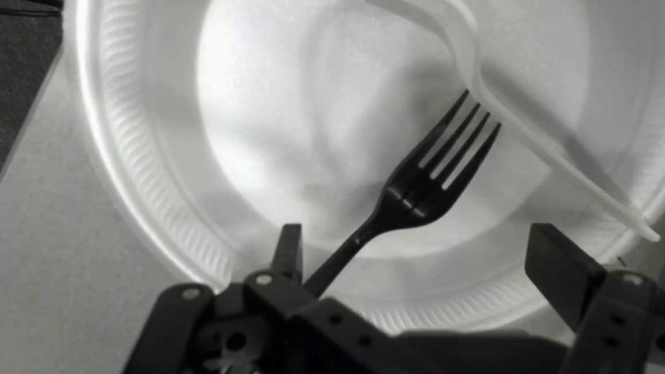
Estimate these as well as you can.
Which is nearer to us in this shot, pixel (4, 196) or pixel (213, 344)?

pixel (213, 344)

depth check: pixel (185, 345) beyond pixel (374, 89)?

no

Say how far pixel (4, 196) is from pixel (90, 186). Answer in inches.

approx 1.6 inches

